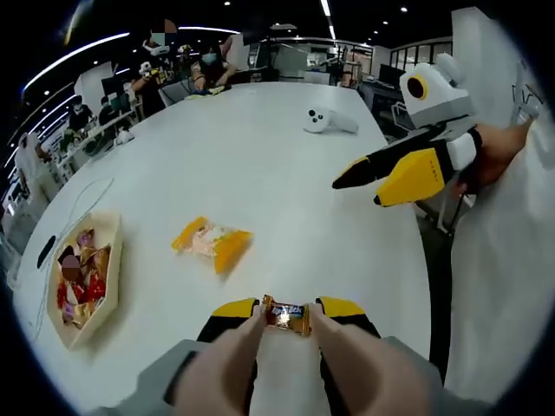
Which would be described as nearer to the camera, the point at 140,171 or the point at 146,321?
the point at 146,321

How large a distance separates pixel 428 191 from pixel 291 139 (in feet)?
0.982

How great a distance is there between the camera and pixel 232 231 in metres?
0.169

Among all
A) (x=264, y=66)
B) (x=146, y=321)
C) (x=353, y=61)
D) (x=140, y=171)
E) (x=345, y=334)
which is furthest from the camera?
(x=353, y=61)

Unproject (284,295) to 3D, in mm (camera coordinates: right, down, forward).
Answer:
(0, 68, 141)

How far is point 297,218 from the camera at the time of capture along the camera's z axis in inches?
7.86

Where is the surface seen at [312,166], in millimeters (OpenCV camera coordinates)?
(44, -71, 274)

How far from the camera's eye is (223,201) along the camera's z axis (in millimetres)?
221

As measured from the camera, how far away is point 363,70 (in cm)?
368.2

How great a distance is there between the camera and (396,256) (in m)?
0.161

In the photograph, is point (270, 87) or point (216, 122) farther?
point (270, 87)

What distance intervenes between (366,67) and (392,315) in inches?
233.40

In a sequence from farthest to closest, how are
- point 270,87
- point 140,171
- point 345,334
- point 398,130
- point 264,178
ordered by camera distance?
point 398,130 > point 270,87 > point 140,171 > point 264,178 > point 345,334

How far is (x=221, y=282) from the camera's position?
0.149 m

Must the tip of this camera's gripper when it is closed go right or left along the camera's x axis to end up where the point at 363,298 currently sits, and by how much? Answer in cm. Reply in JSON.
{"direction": "right", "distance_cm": 7.1}

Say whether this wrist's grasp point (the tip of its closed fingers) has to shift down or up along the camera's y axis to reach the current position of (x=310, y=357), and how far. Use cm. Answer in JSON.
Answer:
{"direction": "down", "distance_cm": 5.6}

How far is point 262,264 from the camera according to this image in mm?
162

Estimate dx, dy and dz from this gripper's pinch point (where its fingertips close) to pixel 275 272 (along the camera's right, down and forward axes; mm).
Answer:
(-5, 2, 32)

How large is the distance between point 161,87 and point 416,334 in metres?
1.539

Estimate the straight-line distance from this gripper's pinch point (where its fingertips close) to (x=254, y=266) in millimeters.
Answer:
44

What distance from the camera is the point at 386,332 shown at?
0.362ft

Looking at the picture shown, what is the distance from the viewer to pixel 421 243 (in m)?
0.169

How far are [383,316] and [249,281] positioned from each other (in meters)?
0.122

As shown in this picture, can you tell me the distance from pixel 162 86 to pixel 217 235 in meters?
1.368

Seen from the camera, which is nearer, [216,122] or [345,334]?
[345,334]

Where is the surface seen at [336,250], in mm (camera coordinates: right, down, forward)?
(50, 36, 170)
